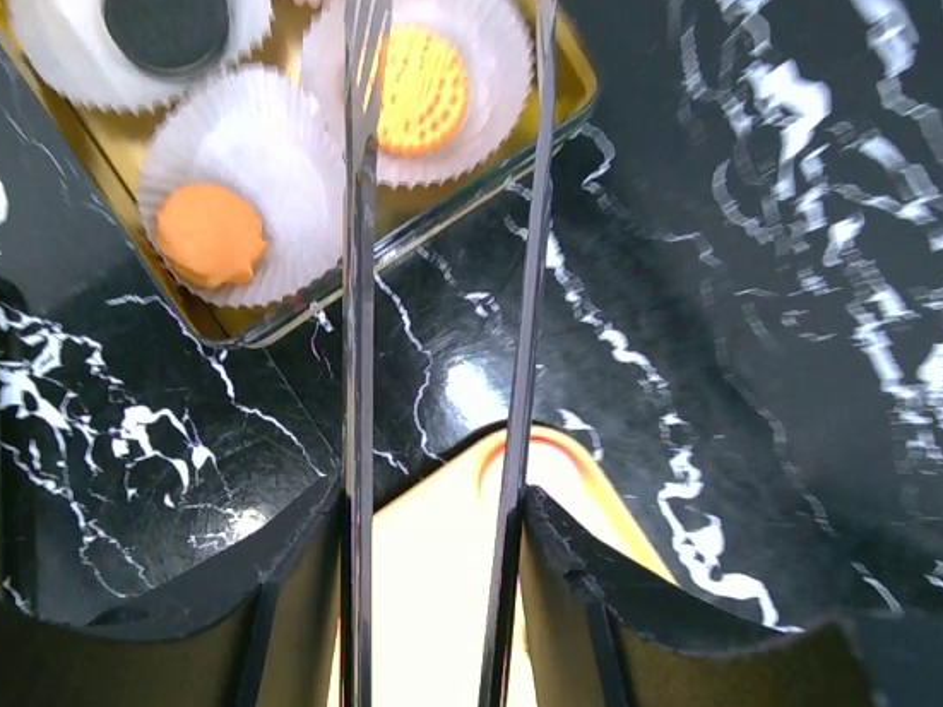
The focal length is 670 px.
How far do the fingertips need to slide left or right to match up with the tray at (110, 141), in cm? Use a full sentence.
Compared with the fingertips, the tray at (110, 141) sits off to the side by 13.3 centimetres left.

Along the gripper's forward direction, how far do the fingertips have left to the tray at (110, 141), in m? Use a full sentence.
Along the tool axis, the tray at (110, 141) sits beyond the tool tip by 0.173 metres.

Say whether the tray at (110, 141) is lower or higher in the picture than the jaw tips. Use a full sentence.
The tray at (110, 141) is higher in the picture.

